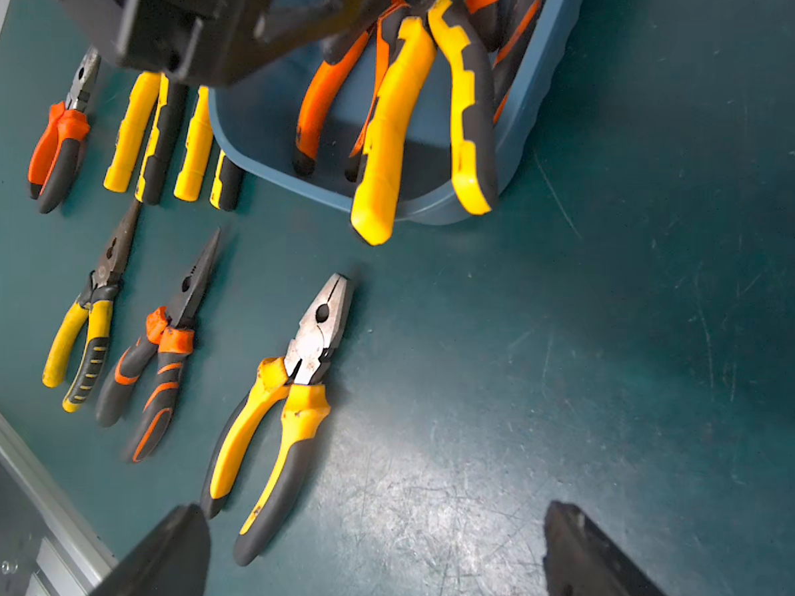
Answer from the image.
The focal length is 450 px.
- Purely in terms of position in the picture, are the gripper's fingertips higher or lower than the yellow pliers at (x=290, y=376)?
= lower
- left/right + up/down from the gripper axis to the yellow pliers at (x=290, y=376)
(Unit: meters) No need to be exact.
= left 0.04; down 0.07
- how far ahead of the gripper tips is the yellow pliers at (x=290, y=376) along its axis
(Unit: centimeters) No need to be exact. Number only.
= 14
